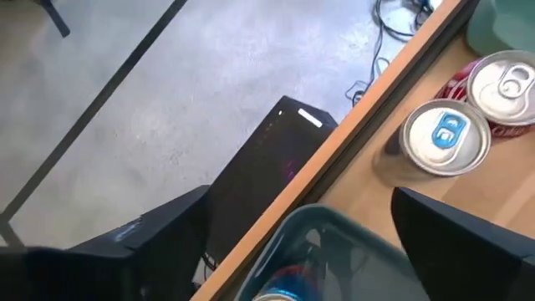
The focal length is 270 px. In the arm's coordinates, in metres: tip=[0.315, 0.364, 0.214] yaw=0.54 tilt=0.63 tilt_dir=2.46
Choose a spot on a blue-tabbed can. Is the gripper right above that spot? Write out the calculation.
Blue-tabbed can: pixel (445, 136)
Where the gripper would land: (319, 209)
Offset right in the picture ≈ 0.089 m
Offset up in the picture ≈ 0.045 m
Picture right, in the arm's axes = (cos(yaw), sin(yaw)) = (cos(0.54), sin(0.54)) = (0.858, 0.514)
Picture up, in the arm's axes = (-sin(yaw), cos(yaw)) = (-0.514, 0.858)
Move = offset right * picture right + offset up * picture up = 0.089 * (0.858, 0.514) + 0.045 * (-0.514, 0.858) = (0.053, 0.084) m
New position = tip + move = (0.315, 0.364) + (0.053, 0.084) = (0.368, 0.448) m
Length of the move = sqrt(0.053^2 + 0.084^2) = 0.099 m
Lined up (within 0.02 m)? 0.099 >= 0.02, so no
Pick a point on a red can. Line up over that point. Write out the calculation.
Red can: pixel (506, 84)
Where the gripper would land: (319, 209)
Offset right in the picture ≈ 0.134 m
Offset up in the picture ≈ 0.082 m
Picture right, in the arm's axes = (cos(yaw), sin(yaw)) = (cos(0.54), sin(0.54)) = (0.858, 0.514)
Picture up, in the arm's axes = (-sin(yaw), cos(yaw)) = (-0.514, 0.858)
Move = offset right * picture right + offset up * picture up = 0.134 * (0.858, 0.514) + 0.082 * (-0.514, 0.858) = (0.073, 0.139) m
New position = tip + move = (0.315, 0.364) + (0.073, 0.139) = (0.388, 0.503) m
Length of the move = sqrt(0.073^2 + 0.139^2) = 0.157 m
Lined up before moving (within 0.02 m)? 0.157 >= 0.02, so no
